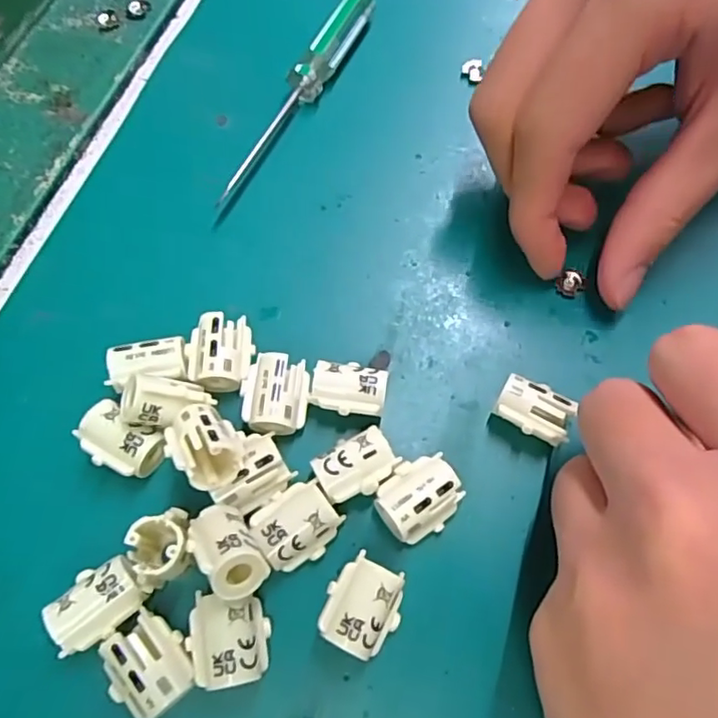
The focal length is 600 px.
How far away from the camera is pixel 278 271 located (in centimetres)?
20.6

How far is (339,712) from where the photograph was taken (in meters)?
0.154

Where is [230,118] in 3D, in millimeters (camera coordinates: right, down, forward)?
(-50, -93, 232)

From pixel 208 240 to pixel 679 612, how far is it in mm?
174

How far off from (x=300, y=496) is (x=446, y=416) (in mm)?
53

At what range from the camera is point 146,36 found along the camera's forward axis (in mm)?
248

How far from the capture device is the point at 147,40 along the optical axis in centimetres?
24.8

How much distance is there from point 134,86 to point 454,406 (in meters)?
0.179

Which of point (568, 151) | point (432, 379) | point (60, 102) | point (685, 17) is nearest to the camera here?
point (685, 17)

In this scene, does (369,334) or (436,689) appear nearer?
(436,689)

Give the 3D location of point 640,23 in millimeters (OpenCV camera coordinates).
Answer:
(69, -82, 146)

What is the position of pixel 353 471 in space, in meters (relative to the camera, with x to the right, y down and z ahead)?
(-0.001, 0.031, 0.164)

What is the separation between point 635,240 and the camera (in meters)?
0.186

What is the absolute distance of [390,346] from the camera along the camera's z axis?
195mm

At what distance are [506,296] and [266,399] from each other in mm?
90

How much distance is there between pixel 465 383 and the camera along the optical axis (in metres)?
0.191

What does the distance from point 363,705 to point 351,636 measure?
2.1cm

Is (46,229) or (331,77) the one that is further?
(331,77)

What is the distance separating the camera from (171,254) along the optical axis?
8.18 inches

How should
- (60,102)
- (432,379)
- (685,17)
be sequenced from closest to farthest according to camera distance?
(685,17) < (432,379) < (60,102)

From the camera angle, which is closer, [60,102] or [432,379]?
[432,379]

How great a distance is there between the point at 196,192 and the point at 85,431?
9.7 cm

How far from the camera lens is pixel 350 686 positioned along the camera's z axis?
0.155m
